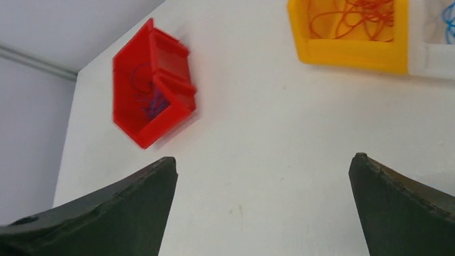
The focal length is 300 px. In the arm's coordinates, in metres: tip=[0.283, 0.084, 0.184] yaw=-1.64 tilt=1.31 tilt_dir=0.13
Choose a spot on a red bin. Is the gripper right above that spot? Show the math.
Red bin: at (143, 113)
Going straight down, the gripper lands at: (377, 197)
Gap right in the picture ≈ -0.364 m
Gap up in the picture ≈ 0.168 m
Picture right, in the arm's axes = (cos(yaw), sin(yaw)) = (cos(-1.64), sin(-1.64)) = (-0.069, -0.998)
Picture up, in the arm's axes = (-sin(yaw), cos(yaw)) = (0.998, -0.069)
Move = gap right · picture right + gap up · picture up = -0.364 · (-0.069, -0.998) + 0.168 · (0.998, -0.069) = (0.193, 0.352) m
Goal = tip + move = (0.283, 0.084) + (0.193, 0.352) = (0.476, 0.436) m
Distance to move = √(0.193² + 0.352²) = 0.401 m
Lined up (within 0.02 m)? 0.401 ≥ 0.02, so no
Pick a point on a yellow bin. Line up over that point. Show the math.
Yellow bin: at (352, 50)
Going straight down, the gripper lands at: (377, 197)
Gap right in the picture ≈ 0.009 m (measured parallel to the ground, though from here the point appears left of the landing spot)
Gap up in the picture ≈ 0.134 m
Picture right, in the arm's axes = (cos(yaw), sin(yaw)) = (cos(-1.64), sin(-1.64)) = (-0.069, -0.998)
Picture up, in the arm's axes = (-sin(yaw), cos(yaw)) = (0.998, -0.069)
Move = gap right · picture right + gap up · picture up = 0.009 · (-0.069, -0.998) + 0.134 · (0.998, -0.069) = (0.133, -0.018) m
Goal = tip + move = (0.283, 0.084) + (0.133, -0.018) = (0.416, 0.066) m
Distance to move = √(0.133² + (-0.018)²) = 0.134 m
Lined up before the move (within 0.02 m)? 0.134 ≥ 0.02, so no
